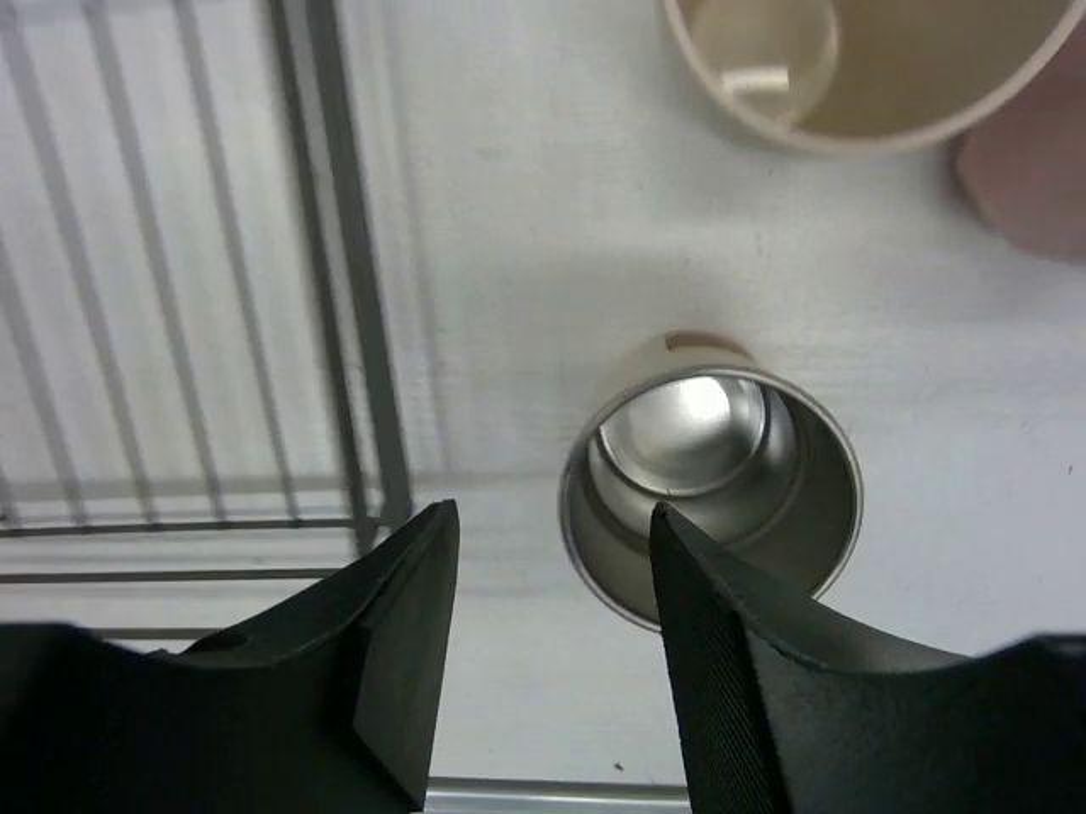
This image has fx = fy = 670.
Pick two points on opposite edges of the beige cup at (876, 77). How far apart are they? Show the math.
Real size ~ 5.9 cm
Edges: (698, 77), (1032, 77)
Size in the image = 1032 - 698 = 334 px
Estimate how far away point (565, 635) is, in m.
0.28
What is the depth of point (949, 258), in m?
0.23
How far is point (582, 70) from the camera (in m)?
0.22
